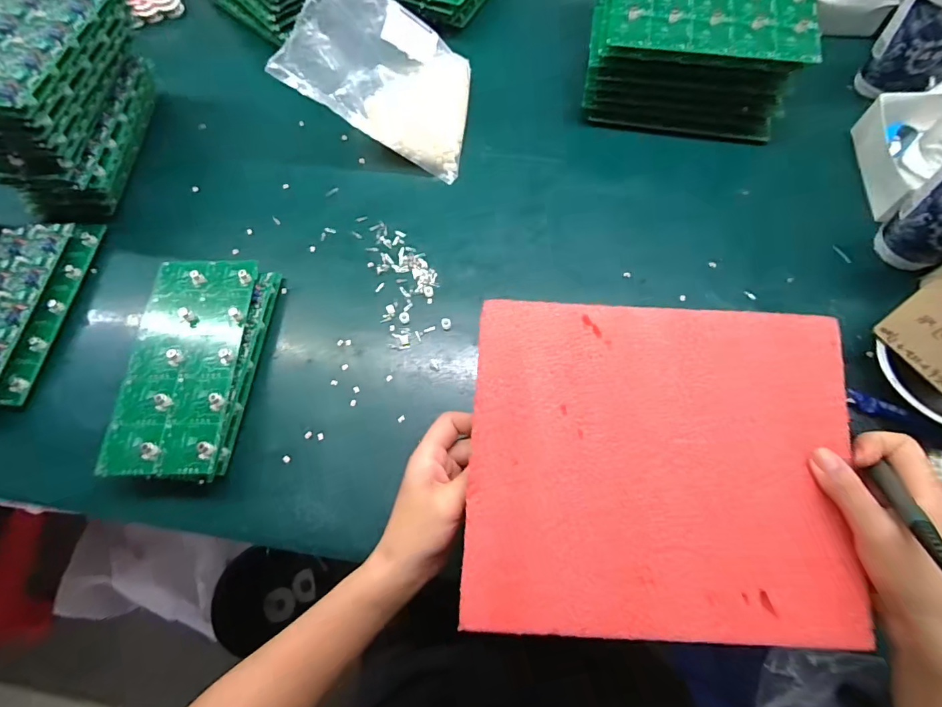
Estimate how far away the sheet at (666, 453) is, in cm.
30.7
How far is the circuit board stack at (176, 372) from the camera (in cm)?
45.8
